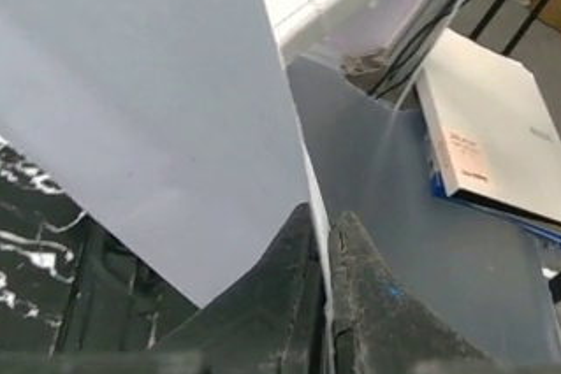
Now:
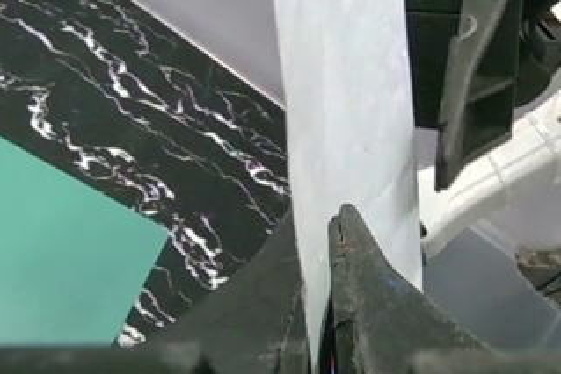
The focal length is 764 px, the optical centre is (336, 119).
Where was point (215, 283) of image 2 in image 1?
[40, 184]
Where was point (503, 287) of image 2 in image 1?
[340, 102]
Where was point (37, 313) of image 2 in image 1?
out of view
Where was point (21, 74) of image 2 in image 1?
out of view
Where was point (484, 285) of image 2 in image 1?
[324, 107]
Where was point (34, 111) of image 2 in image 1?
out of view
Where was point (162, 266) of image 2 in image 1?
out of view
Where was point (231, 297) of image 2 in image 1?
on the gripper
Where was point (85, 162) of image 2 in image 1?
out of view
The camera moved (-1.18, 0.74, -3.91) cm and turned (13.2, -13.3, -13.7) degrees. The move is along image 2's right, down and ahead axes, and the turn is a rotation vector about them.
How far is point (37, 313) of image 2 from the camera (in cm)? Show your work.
Same point in image 1: out of view, so can't triangulate
Depth: about 57.4 cm
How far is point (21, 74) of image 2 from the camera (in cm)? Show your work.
Same point in image 1: out of view, so can't triangulate
Depth: about 73.4 cm
